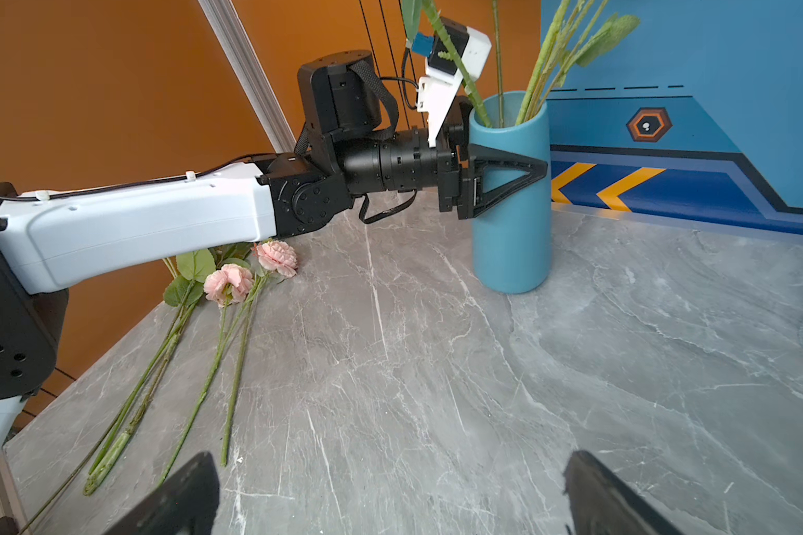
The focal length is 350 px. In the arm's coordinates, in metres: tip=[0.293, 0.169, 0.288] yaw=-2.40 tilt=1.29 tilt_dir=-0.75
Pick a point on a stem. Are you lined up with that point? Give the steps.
Stem: pixel (502, 108)
Where the gripper would land if it went straight down: below the image
Error right in the image: about 0.105 m
Error up in the image: about 0.334 m
Image right, in the arm's axes = (cos(yaw), sin(yaw)) = (cos(-2.40), sin(-2.40)) = (-0.737, -0.675)
Image up, in the arm's axes = (-sin(yaw), cos(yaw)) = (0.675, -0.737)
Move = error right * image right + error up * image up = 0.105 * (-0.737, -0.675) + 0.334 * (0.675, -0.737) = (0.148, -0.317) m
Goal = tip + move = (0.293, 0.169) + (0.148, -0.317) = (0.441, -0.148) m
Length of the move = sqrt(0.148^2 + (-0.317)^2) = 0.350 m
Lined up (within 0.02 m)? 0.350 >= 0.02, so no
